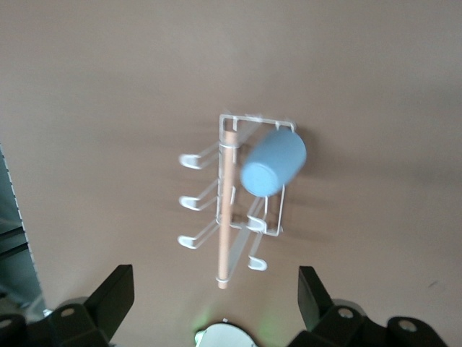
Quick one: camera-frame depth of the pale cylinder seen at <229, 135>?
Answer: Depth: 13.7 in.
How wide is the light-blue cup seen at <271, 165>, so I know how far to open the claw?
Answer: 2.8 in
